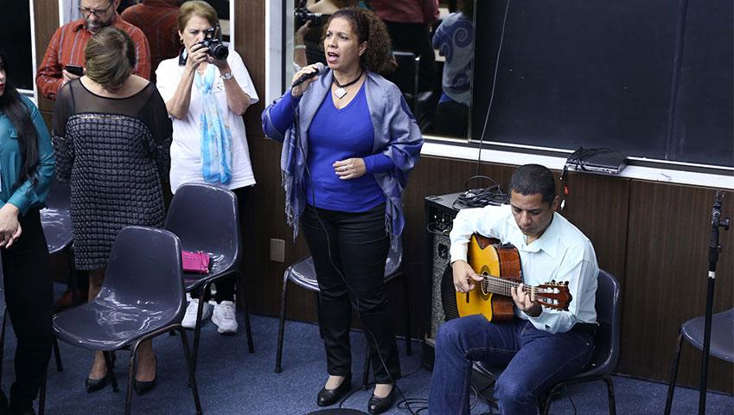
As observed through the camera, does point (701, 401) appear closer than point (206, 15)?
Yes

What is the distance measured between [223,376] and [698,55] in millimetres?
2527

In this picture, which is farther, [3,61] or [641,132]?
[641,132]

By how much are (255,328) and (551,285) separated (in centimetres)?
220

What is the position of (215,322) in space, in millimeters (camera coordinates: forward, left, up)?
(5133, 769, -586)

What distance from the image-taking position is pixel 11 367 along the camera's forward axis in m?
4.65

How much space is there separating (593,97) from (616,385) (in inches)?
50.9

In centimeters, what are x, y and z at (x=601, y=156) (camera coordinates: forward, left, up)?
(443, -103, 22)

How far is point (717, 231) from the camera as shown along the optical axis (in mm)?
3484

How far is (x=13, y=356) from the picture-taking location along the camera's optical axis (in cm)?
479

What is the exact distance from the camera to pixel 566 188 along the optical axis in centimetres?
422

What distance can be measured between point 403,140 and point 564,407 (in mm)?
1358

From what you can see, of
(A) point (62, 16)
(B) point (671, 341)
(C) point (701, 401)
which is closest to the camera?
(C) point (701, 401)

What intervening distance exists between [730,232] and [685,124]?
0.51 meters

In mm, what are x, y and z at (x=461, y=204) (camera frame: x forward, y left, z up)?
(4332, -404, 13)

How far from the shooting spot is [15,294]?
384cm

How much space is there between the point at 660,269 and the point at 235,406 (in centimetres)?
193

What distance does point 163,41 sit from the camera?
5293 millimetres

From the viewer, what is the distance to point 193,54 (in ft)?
15.1

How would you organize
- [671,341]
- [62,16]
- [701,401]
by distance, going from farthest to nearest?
[62,16] > [671,341] > [701,401]

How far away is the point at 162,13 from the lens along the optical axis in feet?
17.4

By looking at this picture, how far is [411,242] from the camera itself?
15.9ft

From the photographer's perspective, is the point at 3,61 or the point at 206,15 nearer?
the point at 3,61
